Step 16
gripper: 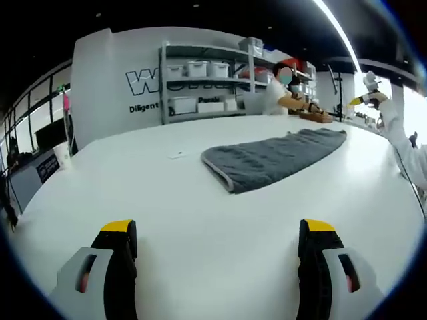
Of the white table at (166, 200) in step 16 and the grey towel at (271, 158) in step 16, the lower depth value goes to the white table.
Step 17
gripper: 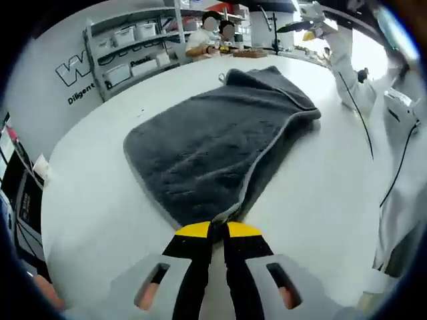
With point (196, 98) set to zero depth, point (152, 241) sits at -21.8 centimeters.
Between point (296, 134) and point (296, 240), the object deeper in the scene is point (296, 134).
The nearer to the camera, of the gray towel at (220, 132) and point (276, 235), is point (276, 235).
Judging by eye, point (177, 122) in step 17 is 26.8 centimeters from the camera.
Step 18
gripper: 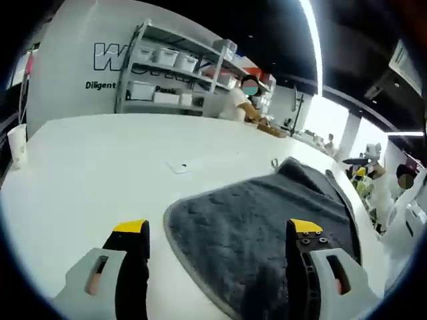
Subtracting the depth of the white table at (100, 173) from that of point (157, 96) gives 167.4 centimeters.
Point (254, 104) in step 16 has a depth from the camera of 161.1 centimeters.
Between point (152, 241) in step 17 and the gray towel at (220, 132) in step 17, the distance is 18.5 centimeters.
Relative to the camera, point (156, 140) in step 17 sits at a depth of 23.3 centimeters.
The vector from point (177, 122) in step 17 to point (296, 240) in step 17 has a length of 27.2 centimeters.
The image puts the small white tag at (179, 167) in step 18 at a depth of 28.5 centimeters.
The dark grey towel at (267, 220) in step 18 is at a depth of 19.0 centimeters.
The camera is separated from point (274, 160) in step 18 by 49.3 centimeters.
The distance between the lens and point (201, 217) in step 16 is 14.5 centimeters.
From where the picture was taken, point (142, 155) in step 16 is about 33.7 centimeters away.
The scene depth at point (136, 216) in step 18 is 14.5 centimeters.
